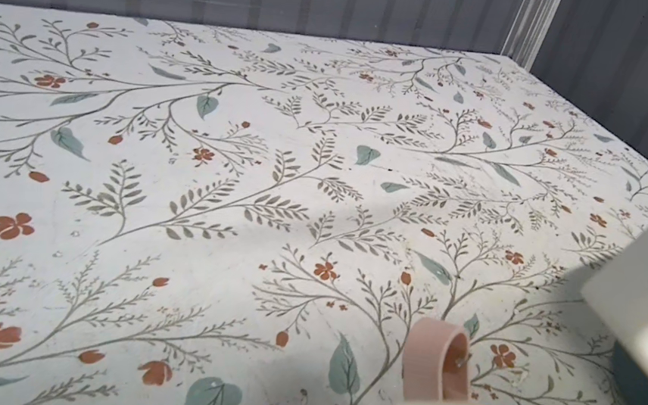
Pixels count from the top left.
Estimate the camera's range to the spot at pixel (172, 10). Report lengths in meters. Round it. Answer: The camera is 0.53 meters from the spot at pixel (172, 10).
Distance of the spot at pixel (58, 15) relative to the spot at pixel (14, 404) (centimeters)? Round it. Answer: Around 32 centimeters, point to point.
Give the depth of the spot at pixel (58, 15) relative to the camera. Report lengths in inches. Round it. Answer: The spot at pixel (58, 15) sits about 17 inches away.
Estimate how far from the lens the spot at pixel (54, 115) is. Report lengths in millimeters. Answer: It's 340 millimeters away.
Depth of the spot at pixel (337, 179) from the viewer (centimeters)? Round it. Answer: Roughly 36 centimeters from the viewpoint.
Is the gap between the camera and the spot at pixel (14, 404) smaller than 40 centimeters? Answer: yep
